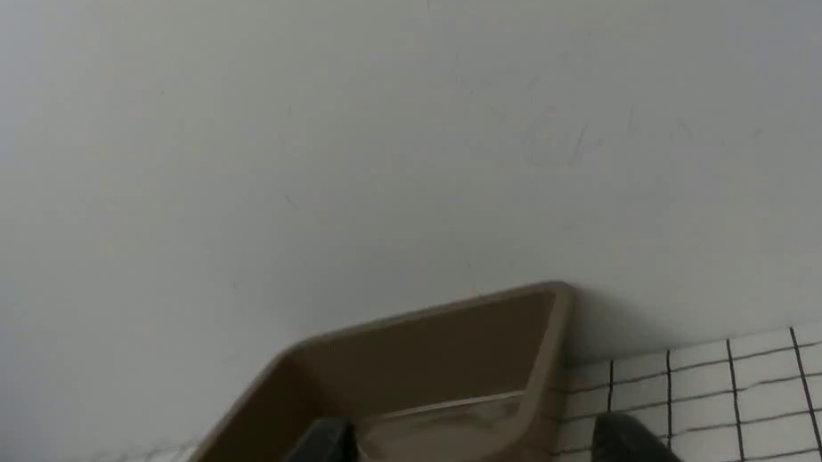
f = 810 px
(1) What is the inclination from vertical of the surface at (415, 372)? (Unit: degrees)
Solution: 1°
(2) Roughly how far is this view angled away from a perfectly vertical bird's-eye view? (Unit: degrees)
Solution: 74°
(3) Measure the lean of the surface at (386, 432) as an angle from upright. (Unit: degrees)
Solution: 89°
